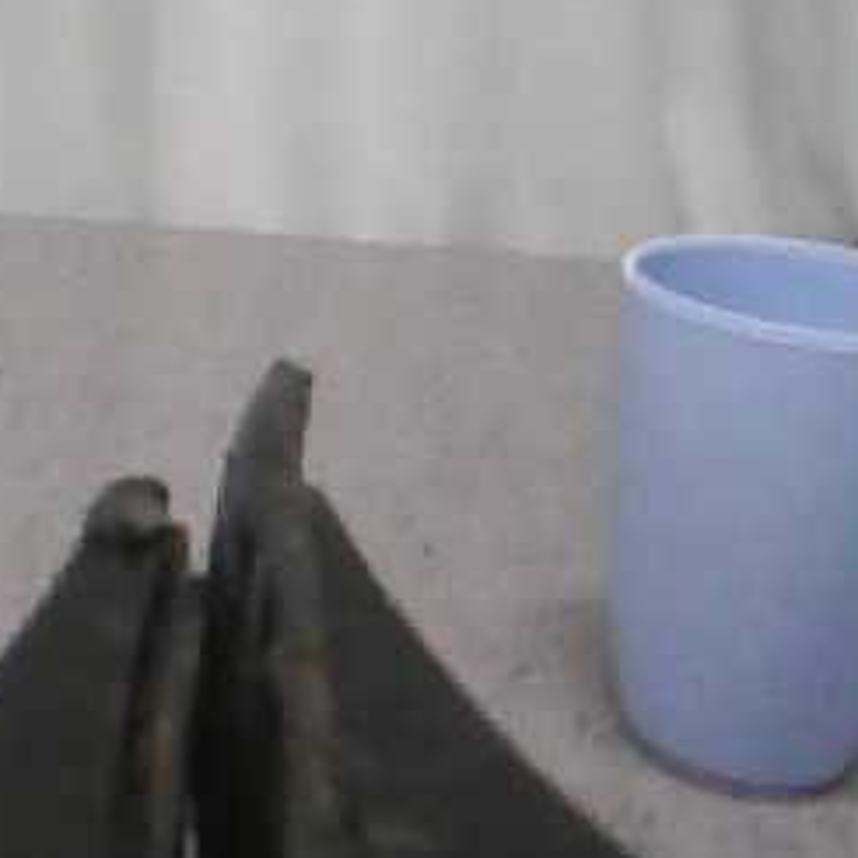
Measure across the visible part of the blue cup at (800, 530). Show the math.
True size ≈ 12.4 cm
Edge pixels: (787, 788), (815, 242)
Size in the image = √((815 − 787)² + (788 − 242)²) = 547 px
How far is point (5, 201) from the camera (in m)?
0.808
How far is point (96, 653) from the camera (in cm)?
9.4
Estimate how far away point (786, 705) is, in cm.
37.0
